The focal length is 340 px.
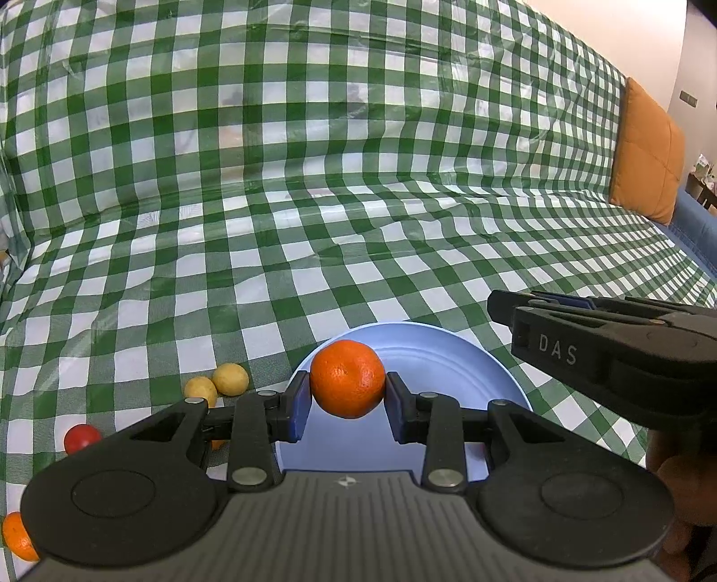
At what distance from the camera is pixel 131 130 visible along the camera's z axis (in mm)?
322

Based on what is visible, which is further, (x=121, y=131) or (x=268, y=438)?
(x=121, y=131)

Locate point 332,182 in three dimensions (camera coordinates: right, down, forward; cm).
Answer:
(-2.6, -17.7, 48.4)

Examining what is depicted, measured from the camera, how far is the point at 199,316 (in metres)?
0.28

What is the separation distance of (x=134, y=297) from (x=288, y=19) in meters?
0.39

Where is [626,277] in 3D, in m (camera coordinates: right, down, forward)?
(0.524, -0.040, 0.469)

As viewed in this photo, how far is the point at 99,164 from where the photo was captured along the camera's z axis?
0.32m

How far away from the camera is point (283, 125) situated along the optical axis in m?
0.41

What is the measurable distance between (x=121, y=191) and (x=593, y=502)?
1.662 feet

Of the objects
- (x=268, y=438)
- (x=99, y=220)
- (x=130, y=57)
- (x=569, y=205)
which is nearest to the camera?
(x=268, y=438)

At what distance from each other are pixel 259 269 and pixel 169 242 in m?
0.12

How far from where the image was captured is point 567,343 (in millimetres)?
86

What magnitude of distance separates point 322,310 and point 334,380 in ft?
0.58

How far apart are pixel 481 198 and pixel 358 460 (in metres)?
0.46

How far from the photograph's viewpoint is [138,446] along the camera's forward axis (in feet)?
0.20

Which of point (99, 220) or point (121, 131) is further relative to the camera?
point (99, 220)

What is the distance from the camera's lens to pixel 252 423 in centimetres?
8.2

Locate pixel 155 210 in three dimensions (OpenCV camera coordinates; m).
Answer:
(-0.266, -0.122, 0.390)

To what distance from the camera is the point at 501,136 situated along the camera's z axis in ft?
1.77

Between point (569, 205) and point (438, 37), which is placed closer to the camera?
point (438, 37)

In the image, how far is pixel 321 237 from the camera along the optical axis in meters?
0.40

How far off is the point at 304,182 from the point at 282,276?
0.20 m

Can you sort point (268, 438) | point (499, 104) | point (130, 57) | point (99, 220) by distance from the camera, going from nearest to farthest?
1. point (268, 438)
2. point (130, 57)
3. point (99, 220)
4. point (499, 104)
